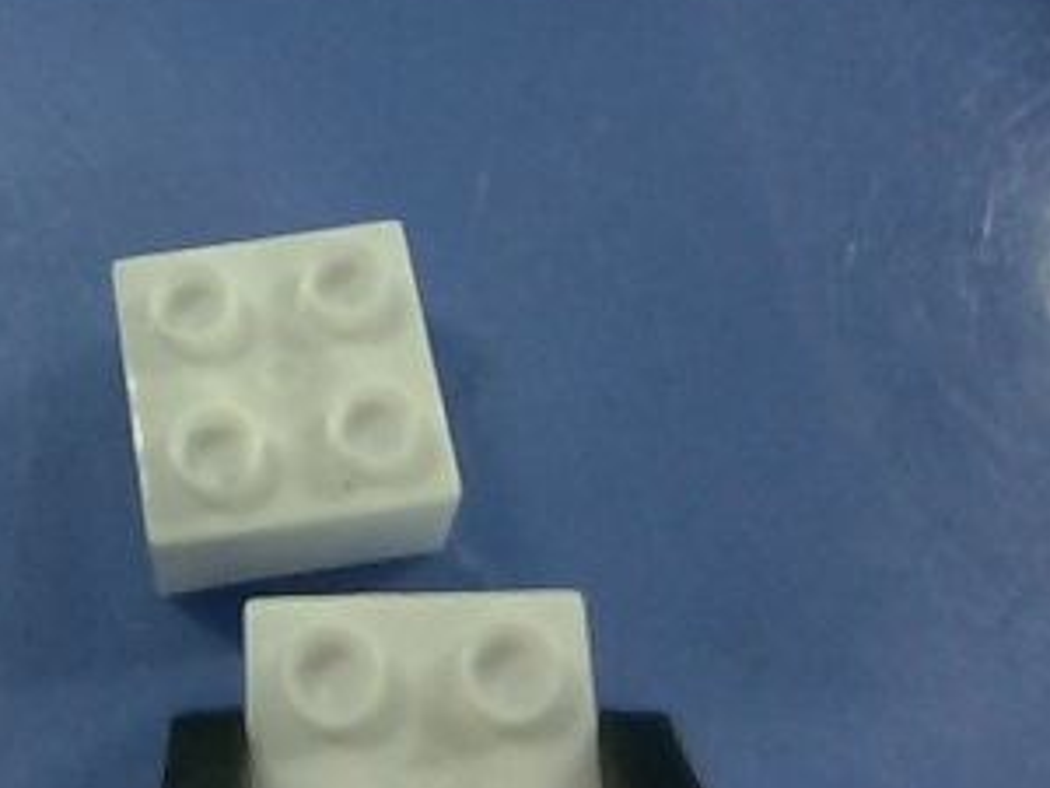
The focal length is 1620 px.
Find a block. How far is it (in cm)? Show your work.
Pixel: (288, 429)
Edge pixels: (260, 240), (312, 569)
Size in the image = √((312 - 260)² + (569 - 240)²) = 333 px
True size ≈ 3.5 cm
Distance = focal length × true size / size in the image = 1620 × 3.5 / 333 = 17.0 cm
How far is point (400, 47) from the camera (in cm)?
20.8
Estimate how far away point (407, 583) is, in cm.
17.6
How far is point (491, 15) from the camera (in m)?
0.211
